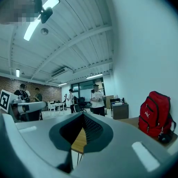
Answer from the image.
Input: Tell which is farther away: the spot at [62, 69] or the spot at [86, 98].
Output: the spot at [86, 98]
Input: How far does the camera sit from the spot at [117, 95] (metres)?
Output: 2.95 m
Input: Please compute the straight-line distance between the spot at [86, 98] and the spot at [117, 95]. (in metres)
Output: 2.69 m
Input: Which of the spot at [116, 100] and the spot at [93, 104] is at the greater distance from the camera?
Output: the spot at [116, 100]
Input: Which is more close to camera, the spot at [67, 63] or the spot at [76, 77]?
Output: the spot at [67, 63]
Input: If you stretched a string from the spot at [76, 77] straight to the spot at [62, 69], how long would it be (metres)?
Output: 1.98 m
Input: Work out how far the spot at [116, 100] is from the spot at [93, 104]. (in metres)
Output: 1.39 m
